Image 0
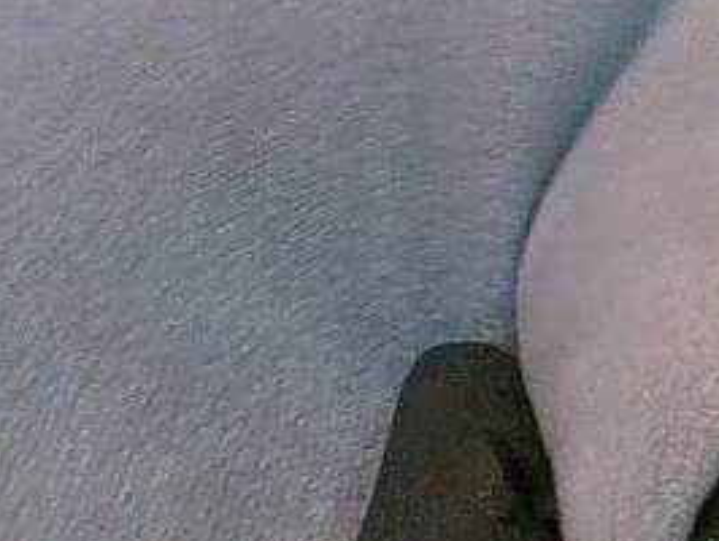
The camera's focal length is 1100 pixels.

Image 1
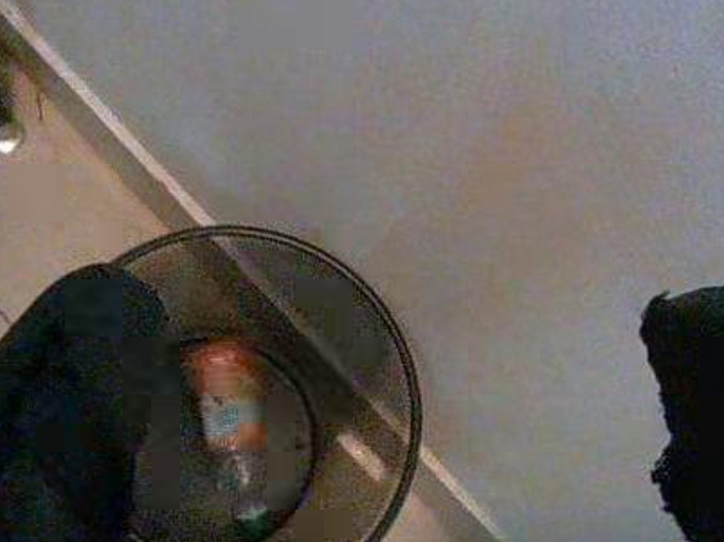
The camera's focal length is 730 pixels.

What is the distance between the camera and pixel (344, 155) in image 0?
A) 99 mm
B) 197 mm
A
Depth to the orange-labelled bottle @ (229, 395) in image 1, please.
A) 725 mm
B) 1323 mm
A
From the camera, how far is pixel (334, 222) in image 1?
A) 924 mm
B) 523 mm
B
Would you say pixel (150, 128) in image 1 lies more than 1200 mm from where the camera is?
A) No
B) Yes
A
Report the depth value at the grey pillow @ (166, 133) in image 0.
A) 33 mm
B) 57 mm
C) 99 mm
C
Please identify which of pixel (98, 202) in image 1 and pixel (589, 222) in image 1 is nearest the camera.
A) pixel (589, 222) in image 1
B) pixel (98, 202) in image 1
A
